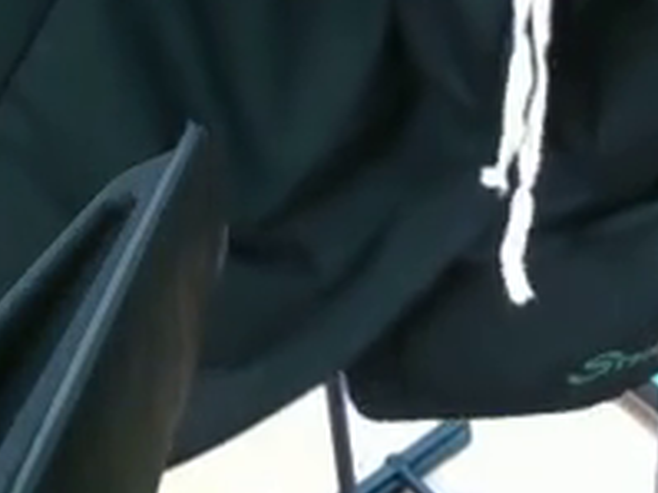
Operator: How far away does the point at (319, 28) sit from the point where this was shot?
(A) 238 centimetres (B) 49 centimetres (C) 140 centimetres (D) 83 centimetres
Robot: B
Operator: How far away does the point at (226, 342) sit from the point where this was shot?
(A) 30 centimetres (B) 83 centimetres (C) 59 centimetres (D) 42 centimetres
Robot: C
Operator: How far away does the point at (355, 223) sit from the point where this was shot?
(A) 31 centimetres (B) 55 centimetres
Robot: B
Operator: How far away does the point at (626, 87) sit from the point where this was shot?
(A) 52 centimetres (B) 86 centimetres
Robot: A
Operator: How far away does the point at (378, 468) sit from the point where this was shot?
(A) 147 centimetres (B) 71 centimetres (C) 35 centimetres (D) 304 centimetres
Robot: A
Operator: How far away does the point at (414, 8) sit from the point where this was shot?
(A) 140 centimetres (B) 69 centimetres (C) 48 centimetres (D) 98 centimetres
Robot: C
